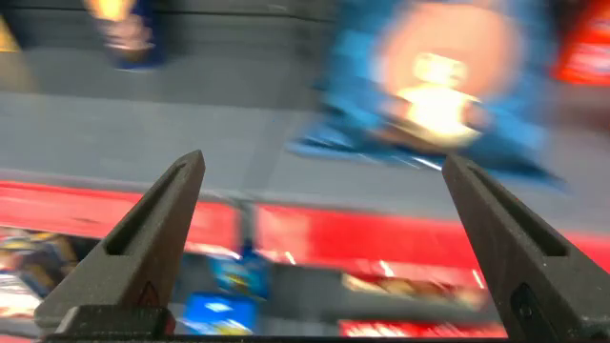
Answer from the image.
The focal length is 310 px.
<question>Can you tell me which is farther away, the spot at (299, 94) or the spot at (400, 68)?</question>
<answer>The spot at (299, 94).</answer>
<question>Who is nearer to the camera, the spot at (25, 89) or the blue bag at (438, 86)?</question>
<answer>The blue bag at (438, 86).</answer>
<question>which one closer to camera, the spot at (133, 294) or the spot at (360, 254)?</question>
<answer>The spot at (133, 294).</answer>
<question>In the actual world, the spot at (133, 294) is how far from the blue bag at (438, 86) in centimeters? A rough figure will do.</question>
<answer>22 cm.</answer>
